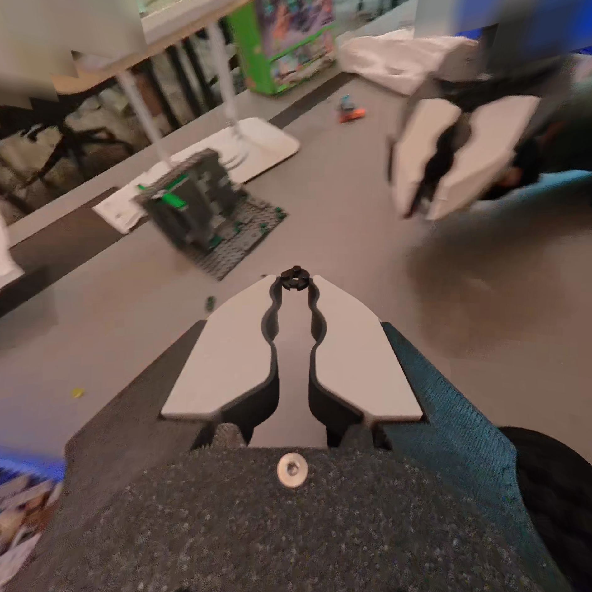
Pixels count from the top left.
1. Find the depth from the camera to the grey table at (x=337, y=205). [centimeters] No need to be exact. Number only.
33
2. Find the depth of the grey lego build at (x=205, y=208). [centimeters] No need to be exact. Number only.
32
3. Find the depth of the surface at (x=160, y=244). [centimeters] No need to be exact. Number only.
34
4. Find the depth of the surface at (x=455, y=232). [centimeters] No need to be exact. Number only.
28
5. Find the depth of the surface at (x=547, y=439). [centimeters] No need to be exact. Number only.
17
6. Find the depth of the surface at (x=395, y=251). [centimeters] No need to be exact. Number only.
28
